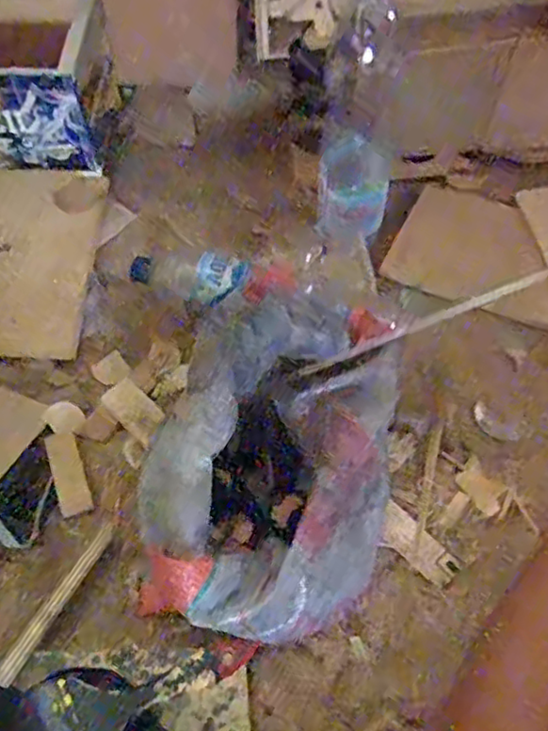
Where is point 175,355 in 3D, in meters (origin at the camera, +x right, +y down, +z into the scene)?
(-0.120, -0.010, 0.773)

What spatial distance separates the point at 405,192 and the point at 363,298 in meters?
0.16

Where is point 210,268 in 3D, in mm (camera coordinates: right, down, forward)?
(-74, -107, 746)

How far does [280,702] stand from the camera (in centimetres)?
58.4

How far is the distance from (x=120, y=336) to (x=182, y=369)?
9.9 centimetres

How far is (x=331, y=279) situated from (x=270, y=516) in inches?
13.26

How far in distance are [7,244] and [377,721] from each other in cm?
70.4

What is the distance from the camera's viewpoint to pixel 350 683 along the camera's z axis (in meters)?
0.60

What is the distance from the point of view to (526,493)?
2.254ft

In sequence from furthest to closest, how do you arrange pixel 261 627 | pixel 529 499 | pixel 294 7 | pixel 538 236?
pixel 538 236
pixel 294 7
pixel 529 499
pixel 261 627

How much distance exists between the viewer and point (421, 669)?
1.985 feet

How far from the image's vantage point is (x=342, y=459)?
2.240 ft

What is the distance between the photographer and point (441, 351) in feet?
2.63

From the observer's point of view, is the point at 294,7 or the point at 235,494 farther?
the point at 294,7

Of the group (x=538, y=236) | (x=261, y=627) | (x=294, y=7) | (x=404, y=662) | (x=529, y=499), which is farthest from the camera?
(x=538, y=236)

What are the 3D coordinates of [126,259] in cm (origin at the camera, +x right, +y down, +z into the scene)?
(-19.0, -13.3, 82.6)

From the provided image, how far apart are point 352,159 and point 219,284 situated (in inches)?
9.77

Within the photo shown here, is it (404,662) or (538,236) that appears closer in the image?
(404,662)

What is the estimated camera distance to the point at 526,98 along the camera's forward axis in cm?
83.9

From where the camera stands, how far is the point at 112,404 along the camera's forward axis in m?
0.74

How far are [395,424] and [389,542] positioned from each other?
0.454 ft

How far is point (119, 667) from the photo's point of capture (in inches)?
22.65

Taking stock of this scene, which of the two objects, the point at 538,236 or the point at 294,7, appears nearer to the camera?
the point at 294,7
